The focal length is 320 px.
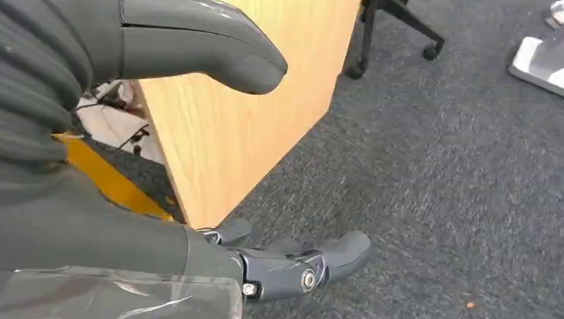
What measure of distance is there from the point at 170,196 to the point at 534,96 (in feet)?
4.536

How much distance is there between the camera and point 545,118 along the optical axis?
1.150 meters

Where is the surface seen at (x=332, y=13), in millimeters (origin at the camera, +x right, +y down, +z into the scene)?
(108, -310, 672)

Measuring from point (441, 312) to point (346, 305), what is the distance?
21.8 cm

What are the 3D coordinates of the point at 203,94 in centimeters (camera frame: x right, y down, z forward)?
(-11.3, -9.4, 46.1)

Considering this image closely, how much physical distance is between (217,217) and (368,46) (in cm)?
83.5

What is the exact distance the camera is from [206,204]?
2.161 ft

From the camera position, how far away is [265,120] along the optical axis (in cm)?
67.4

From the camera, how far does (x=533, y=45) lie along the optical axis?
135.2 cm

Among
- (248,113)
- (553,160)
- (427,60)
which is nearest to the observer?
(248,113)

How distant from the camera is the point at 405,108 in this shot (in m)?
1.086

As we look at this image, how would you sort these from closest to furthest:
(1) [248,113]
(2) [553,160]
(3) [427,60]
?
(1) [248,113], (2) [553,160], (3) [427,60]

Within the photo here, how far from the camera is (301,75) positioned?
711mm

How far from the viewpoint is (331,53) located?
789 millimetres

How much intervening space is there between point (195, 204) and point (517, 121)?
1.151 m

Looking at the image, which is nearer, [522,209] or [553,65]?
[522,209]

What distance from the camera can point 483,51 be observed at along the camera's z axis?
137.4 centimetres

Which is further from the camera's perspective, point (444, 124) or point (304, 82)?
point (444, 124)

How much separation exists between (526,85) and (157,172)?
1428 millimetres

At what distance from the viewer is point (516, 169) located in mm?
982

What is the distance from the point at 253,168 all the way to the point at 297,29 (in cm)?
33.0

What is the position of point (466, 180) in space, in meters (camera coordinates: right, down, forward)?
(0.544, 0.061, 0.930)

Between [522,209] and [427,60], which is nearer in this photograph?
[522,209]
